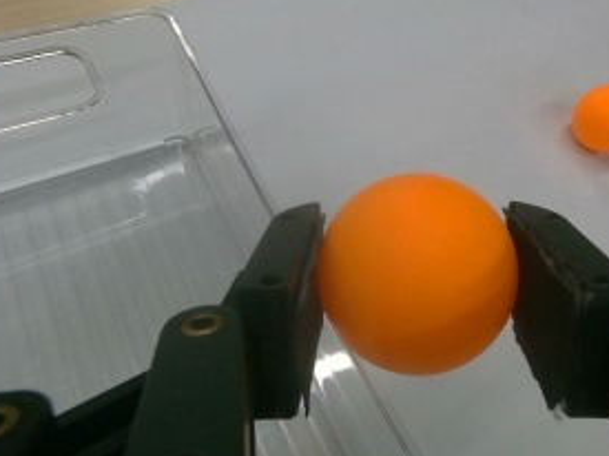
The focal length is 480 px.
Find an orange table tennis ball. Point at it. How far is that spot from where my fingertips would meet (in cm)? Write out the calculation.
Where the fingertips would meet: pixel (408, 244), depth ≈ 11.4 cm
Orange table tennis ball: pixel (417, 260), depth ≈ 7.1 cm
Forward = object depth - fingertip depth = 7.1 - 11.4 = -4.3 cm
Right of the fingertips ≈ -0.2 cm
Down from the fingertips ≈ 0.0 cm
Distance = √(forward² + right² + down²) = √((-4.3)² + (-0.2)² + 0.0²) = 4.3 cm
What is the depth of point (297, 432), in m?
0.189
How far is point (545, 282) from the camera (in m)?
0.076
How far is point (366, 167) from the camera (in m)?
0.265
